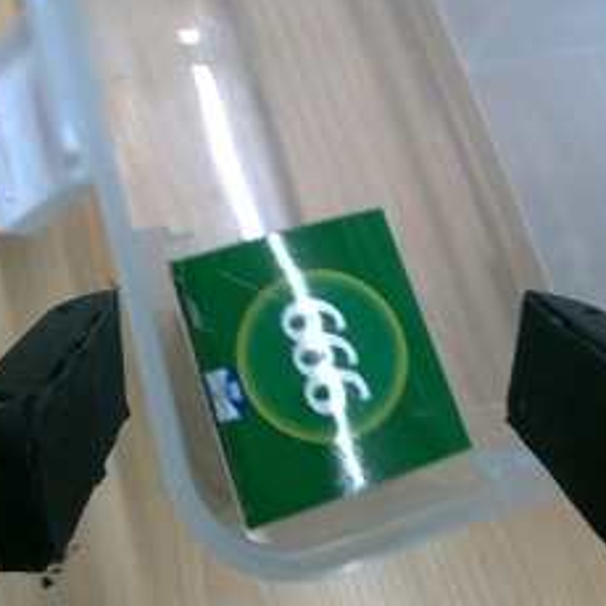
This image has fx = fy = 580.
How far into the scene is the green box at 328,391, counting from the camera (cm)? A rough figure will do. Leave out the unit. 18
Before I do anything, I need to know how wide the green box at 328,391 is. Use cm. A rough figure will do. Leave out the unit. 7
